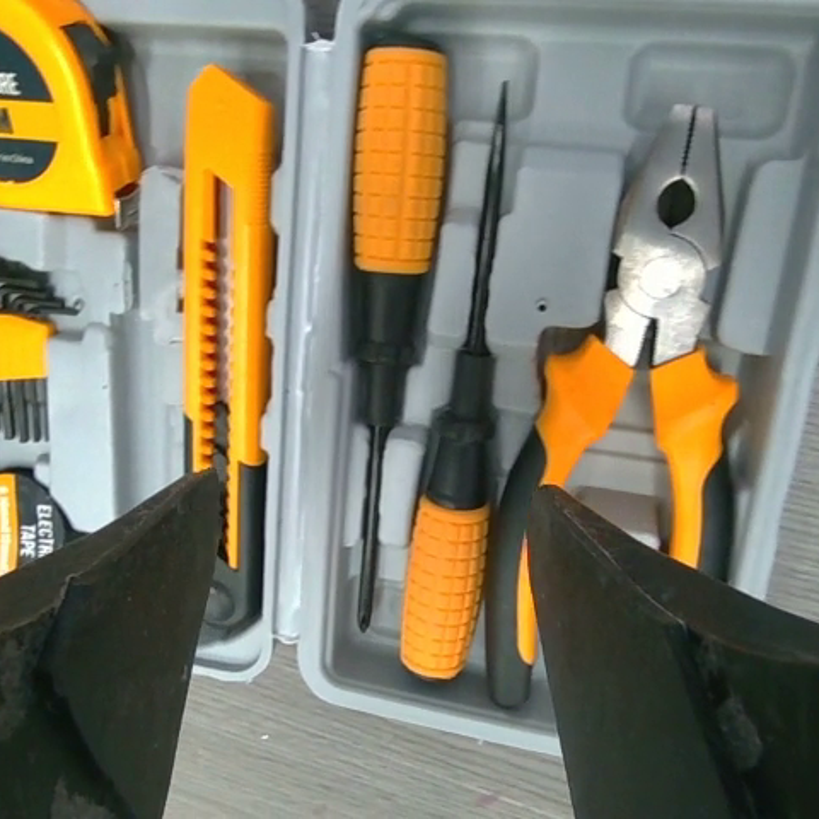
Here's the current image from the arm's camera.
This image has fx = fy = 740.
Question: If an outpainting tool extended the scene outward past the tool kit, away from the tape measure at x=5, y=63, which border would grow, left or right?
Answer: right

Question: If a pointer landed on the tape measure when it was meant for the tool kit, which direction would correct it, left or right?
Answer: right

